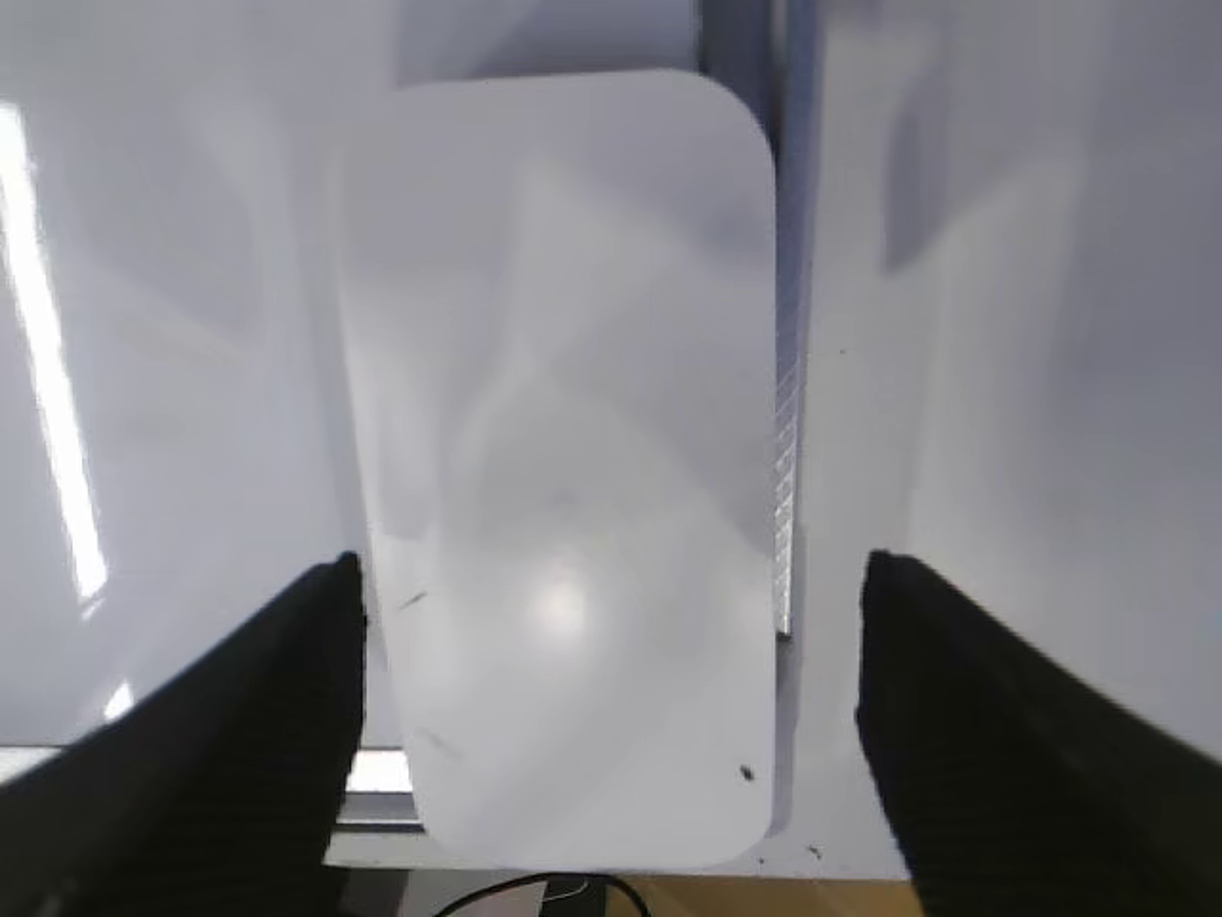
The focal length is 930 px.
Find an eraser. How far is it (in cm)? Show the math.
Pixel: (564, 461)
Opposite edges: (362, 473), (771, 469)
Span in pixels = sqrt((771 - 362)^2 + (473 - 469)^2) = 409 px
Actual span ≈ 5.9 cm
Depth = focal length * actual span / span in pixels = 930 * 5.9 / 409 = 13.4 cm
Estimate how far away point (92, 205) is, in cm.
15.5
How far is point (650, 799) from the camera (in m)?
0.156
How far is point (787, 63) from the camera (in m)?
0.152
